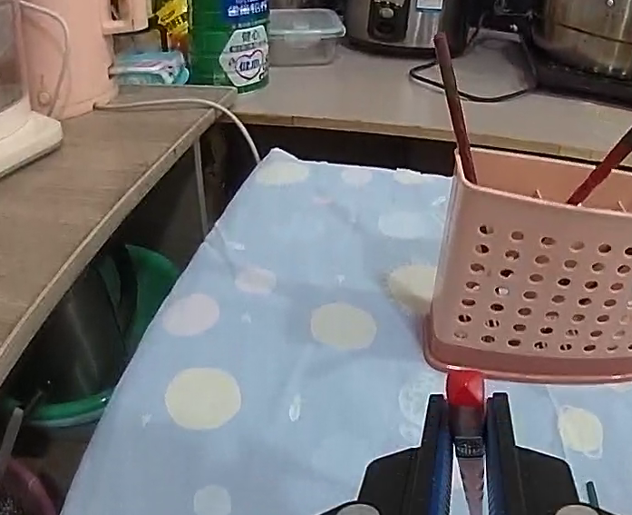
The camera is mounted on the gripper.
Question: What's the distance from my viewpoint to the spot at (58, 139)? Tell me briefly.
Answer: The depth is 58.8 cm.

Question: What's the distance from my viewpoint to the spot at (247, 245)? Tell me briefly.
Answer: The depth is 50.5 cm.

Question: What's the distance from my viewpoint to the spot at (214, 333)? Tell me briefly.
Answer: The depth is 41.4 cm.

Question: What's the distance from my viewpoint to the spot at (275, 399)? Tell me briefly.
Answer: The depth is 36.5 cm.

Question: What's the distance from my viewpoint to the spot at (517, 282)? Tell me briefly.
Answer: The depth is 33.3 cm.

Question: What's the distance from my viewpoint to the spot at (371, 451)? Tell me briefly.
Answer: The depth is 33.1 cm.

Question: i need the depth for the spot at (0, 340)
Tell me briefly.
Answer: Estimated at 35.1 cm.

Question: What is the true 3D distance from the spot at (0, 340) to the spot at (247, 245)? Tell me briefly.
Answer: My estimate is 23.8 cm.

